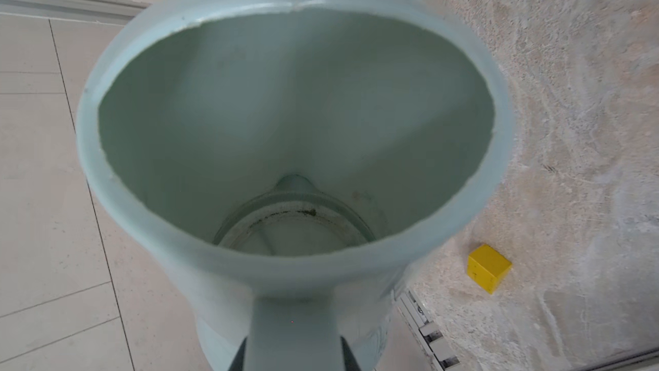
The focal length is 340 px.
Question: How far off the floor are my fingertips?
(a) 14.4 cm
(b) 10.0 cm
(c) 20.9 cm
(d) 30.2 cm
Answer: d

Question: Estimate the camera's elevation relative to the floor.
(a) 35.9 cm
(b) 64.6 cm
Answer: a

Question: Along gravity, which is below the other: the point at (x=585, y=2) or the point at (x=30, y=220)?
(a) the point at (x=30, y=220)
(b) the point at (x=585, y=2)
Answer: b

